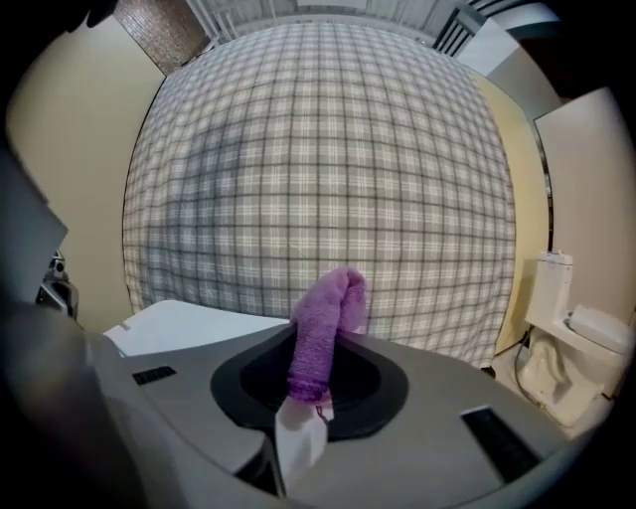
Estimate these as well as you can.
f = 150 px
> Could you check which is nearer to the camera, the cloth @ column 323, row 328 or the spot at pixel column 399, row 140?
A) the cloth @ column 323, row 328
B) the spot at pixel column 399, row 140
A
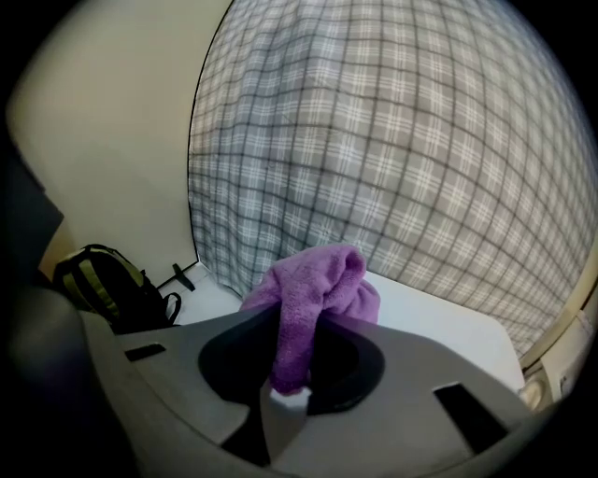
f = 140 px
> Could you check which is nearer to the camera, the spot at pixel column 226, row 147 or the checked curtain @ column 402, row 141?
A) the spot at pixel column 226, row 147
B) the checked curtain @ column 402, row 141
B
